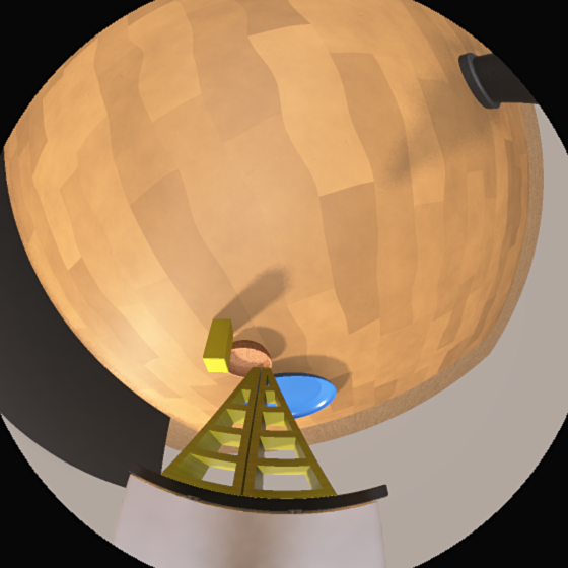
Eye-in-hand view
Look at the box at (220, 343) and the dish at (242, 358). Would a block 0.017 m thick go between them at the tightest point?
No.

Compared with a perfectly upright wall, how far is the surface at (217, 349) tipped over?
Around 0°.

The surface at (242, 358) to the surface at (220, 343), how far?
Around 0.075 m.

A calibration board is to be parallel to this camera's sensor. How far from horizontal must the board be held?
Around 31°.

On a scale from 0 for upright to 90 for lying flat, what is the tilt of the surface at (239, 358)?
Around 90°.

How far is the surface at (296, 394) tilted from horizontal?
Around 0°.

